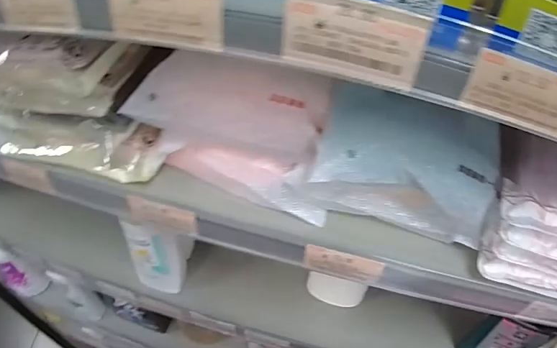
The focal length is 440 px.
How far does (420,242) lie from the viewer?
1.021 feet

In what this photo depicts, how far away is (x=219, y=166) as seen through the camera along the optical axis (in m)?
0.324

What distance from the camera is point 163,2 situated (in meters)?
0.176

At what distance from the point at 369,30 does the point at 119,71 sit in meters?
0.185

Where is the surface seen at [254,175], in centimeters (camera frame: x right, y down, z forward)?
(-1.7, 0.1, 31.9)

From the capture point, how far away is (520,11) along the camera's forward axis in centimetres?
14.2

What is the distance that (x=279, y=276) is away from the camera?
20.82 inches

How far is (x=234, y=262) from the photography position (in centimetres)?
53.4

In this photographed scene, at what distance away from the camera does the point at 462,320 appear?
497 mm

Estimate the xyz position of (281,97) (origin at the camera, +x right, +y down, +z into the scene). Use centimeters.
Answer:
(0.1, -4.8, 27.2)

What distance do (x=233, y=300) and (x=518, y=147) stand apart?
356 millimetres

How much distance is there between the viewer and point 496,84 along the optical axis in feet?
0.525

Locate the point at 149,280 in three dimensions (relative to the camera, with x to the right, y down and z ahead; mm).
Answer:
(-152, 122, 493)

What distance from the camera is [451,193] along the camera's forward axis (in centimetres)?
26.5
